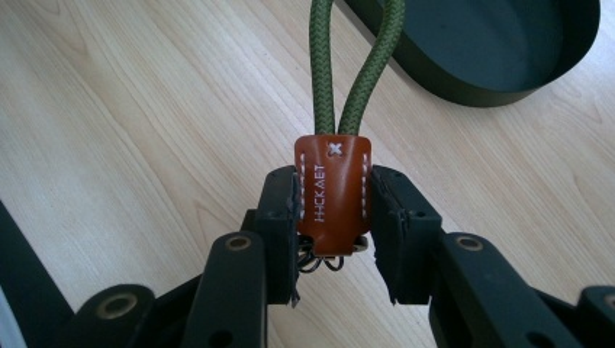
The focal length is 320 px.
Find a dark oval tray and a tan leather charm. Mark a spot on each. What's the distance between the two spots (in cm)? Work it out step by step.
Dark oval tray: pixel (483, 50), depth: about 24.7 cm
Tan leather charm: pixel (331, 155), depth: about 8.4 cm
Gap across the image: about 16.3 cm
Depth gap = 24.7 - 8.4 = 16.3 cm
Straight-line distance = sqrt(gap across the image^2 + depth gap^2) = sqrt(16.3^2 + 16.3^2) = 23.1 cm
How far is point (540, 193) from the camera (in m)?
0.23
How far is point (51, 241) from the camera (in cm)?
20.5
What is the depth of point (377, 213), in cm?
8.6
